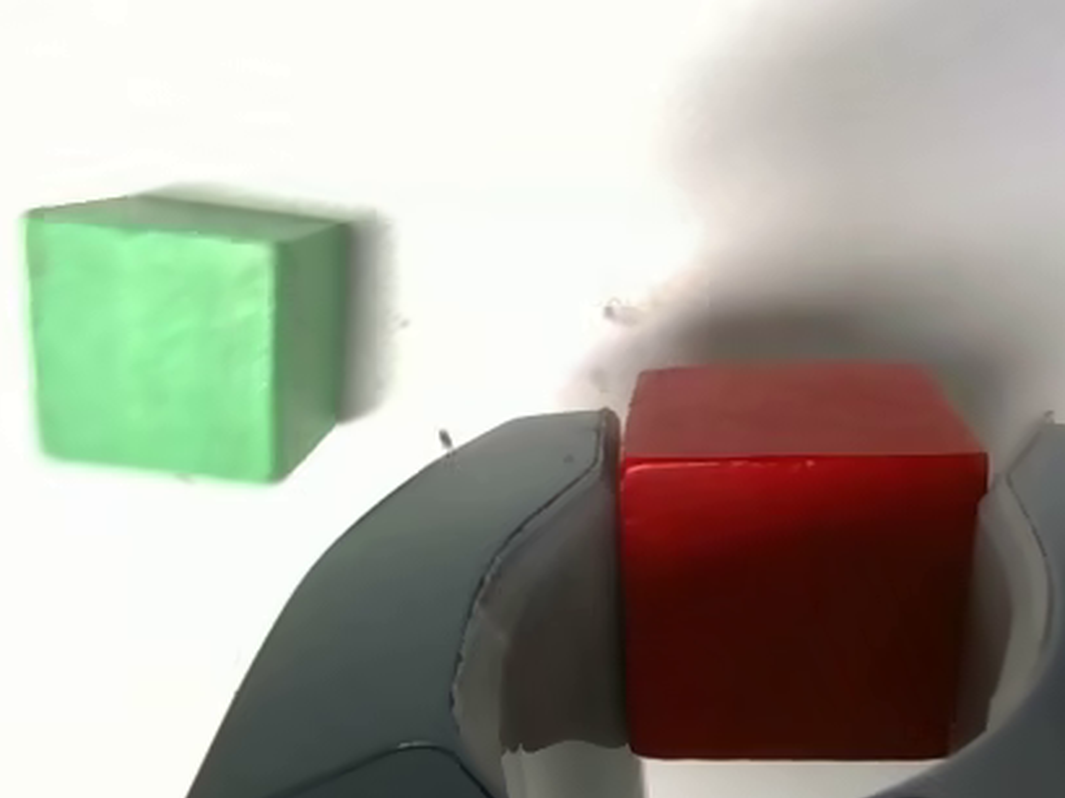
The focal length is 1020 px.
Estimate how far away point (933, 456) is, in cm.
10.1
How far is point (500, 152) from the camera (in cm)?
18.1
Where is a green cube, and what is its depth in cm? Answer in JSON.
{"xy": [190, 321], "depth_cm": 15.4}
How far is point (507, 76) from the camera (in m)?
0.177
